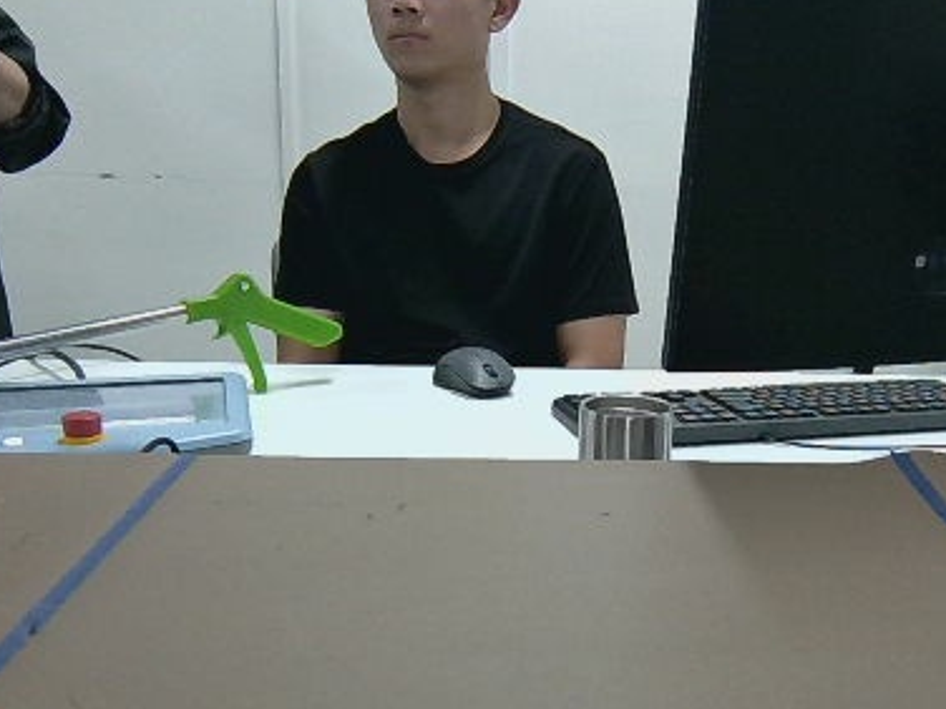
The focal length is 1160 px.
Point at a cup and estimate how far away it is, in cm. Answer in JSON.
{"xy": [617, 426], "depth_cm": 69.2}
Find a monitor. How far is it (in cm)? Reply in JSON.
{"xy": [901, 43], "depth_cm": 70.5}
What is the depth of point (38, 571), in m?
0.483
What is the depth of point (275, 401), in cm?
116.0
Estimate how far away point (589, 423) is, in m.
0.696
